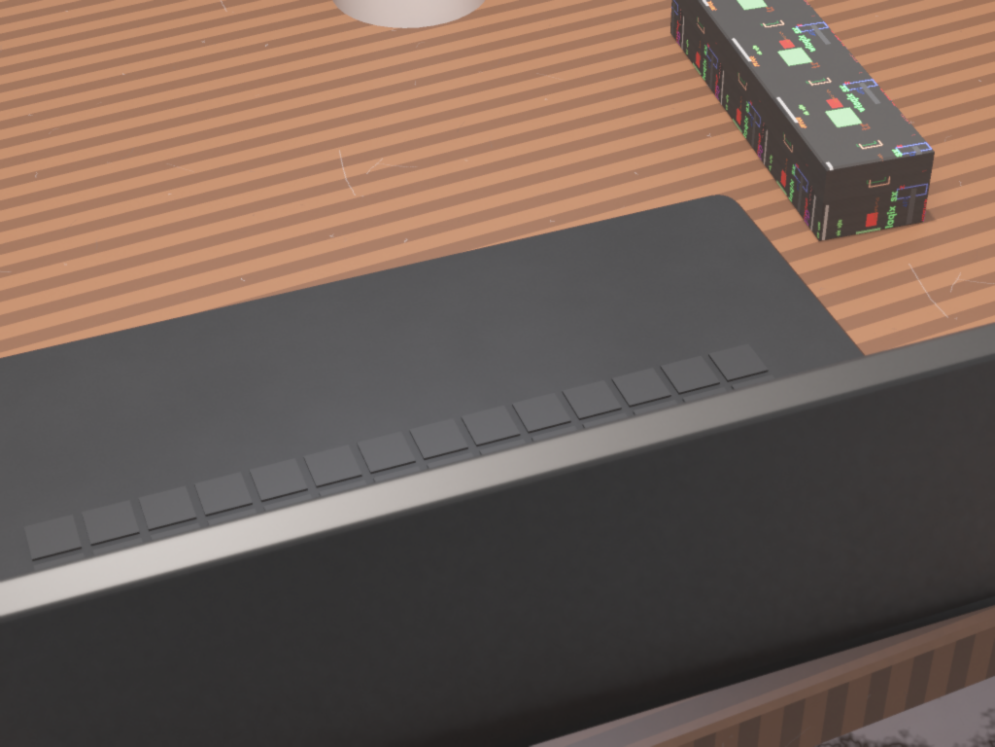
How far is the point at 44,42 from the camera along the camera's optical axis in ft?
2.898

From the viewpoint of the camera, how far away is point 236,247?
0.753 meters

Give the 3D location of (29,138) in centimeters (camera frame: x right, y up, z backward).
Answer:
(-20.5, 10.3, -81.8)

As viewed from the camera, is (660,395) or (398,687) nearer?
(398,687)

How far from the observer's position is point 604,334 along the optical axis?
0.686m

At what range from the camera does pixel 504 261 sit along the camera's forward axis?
722mm

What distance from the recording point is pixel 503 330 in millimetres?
689

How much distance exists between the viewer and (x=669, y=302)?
70.0 cm

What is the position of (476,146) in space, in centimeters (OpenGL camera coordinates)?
(-0.9, 9.8, -80.8)

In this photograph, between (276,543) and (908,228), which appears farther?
(908,228)

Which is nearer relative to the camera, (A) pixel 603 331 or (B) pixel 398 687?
(B) pixel 398 687

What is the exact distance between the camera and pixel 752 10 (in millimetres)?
824

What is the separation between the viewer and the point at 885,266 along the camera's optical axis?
2.413 ft

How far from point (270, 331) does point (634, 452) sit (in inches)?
13.76

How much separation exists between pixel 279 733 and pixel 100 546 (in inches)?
6.76

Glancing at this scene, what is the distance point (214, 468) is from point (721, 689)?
188mm

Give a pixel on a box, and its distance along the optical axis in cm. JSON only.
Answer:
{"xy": [808, 113], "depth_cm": 75.8}

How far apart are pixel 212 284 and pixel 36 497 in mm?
140
